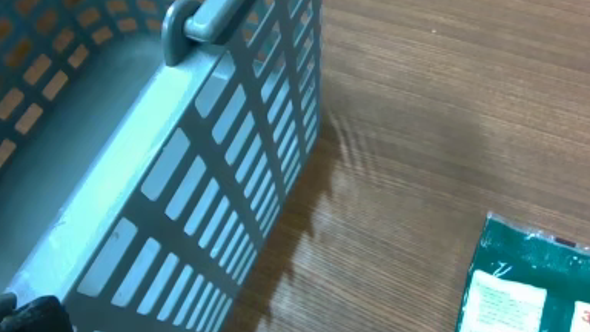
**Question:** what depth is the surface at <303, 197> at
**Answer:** 42.0 centimeters.

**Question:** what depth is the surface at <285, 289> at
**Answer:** 39.0 centimeters.

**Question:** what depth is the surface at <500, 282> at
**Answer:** 35.3 centimeters.

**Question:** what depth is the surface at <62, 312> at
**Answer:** 9.0 centimeters.

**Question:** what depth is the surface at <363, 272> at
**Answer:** 38.5 centimeters.

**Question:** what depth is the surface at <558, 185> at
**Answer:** 38.8 centimeters.

